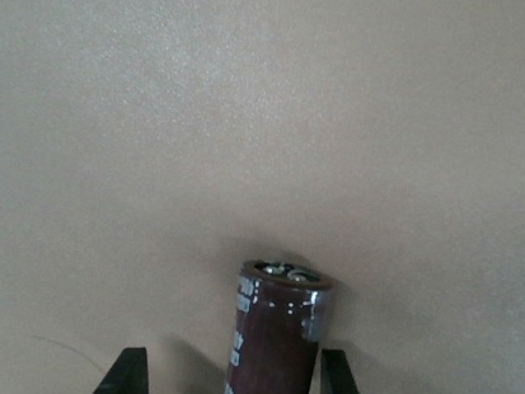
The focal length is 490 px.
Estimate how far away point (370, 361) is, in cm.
16.5
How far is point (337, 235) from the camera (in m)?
0.16
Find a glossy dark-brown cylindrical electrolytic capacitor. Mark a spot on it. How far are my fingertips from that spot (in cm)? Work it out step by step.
Where the fingertips would meet: at (232, 389), depth ≈ 16.4 cm
Glossy dark-brown cylindrical electrolytic capacitor: at (282, 296), depth ≈ 13.9 cm
Forward = object depth - fingertip depth = 13.9 - 16.4 = -2.5 cm
Right of the fingertips ≈ 1.6 cm
Down from the fingertips ≈ -3.6 cm
Distance = sqrt(forward^2 + right^2 + down^2) = sqrt((-2.5)^2 + 1.6^2 + (-3.6)^2) = 4.7 cm
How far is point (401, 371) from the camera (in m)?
0.16
